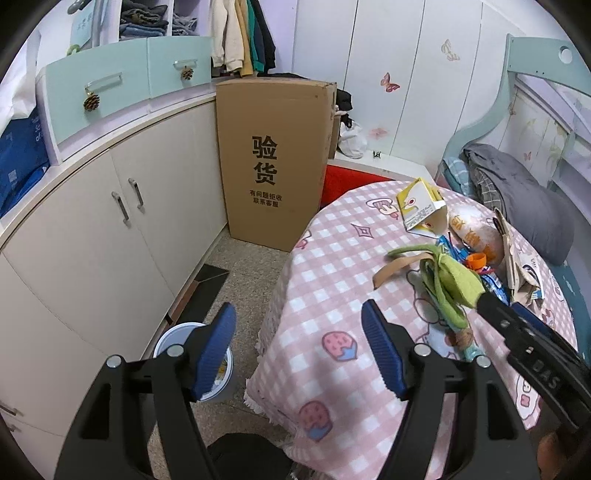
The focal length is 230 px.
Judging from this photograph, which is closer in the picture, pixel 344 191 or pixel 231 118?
pixel 231 118

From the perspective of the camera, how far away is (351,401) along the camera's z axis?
0.14 metres

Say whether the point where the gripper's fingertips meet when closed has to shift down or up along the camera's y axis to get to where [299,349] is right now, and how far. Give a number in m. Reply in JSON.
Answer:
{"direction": "down", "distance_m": 0.047}

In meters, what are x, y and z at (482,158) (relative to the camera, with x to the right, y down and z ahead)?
(1.109, -0.527, 0.941)

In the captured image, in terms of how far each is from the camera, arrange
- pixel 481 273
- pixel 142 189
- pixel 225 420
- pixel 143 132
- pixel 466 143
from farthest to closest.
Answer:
pixel 466 143 > pixel 225 420 > pixel 142 189 > pixel 143 132 > pixel 481 273

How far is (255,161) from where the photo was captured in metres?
0.88

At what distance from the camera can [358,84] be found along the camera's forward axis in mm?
1099

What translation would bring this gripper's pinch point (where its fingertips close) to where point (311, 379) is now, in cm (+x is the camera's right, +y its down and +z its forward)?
(1.0, 6.5, 1.9)

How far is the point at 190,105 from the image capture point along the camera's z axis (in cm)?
62.9

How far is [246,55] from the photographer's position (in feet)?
2.42

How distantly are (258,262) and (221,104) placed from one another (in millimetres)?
763

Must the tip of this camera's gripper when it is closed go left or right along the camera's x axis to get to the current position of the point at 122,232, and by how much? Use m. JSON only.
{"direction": "left", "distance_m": 0.506}

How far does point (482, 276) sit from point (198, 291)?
1.05 meters

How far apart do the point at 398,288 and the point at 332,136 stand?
1.11 metres

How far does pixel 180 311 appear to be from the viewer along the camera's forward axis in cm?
88.9

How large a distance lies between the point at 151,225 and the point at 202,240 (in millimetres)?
365

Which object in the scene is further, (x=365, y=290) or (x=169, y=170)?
(x=169, y=170)

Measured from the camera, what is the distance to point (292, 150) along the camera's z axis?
2.687ft

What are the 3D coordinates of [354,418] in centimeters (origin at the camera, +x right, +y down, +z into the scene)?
(4.2, 12.6, 12.7)

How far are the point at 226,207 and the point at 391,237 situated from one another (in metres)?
0.97

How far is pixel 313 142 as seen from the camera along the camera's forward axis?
0.78 metres

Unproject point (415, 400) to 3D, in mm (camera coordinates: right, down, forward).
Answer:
(34, 45, 48)

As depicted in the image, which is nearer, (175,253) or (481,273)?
(481,273)

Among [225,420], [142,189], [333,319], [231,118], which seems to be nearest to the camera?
[333,319]

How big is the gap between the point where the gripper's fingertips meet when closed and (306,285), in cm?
8.2

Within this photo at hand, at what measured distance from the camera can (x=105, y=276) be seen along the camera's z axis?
46.5 centimetres

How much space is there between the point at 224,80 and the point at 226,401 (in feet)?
4.61
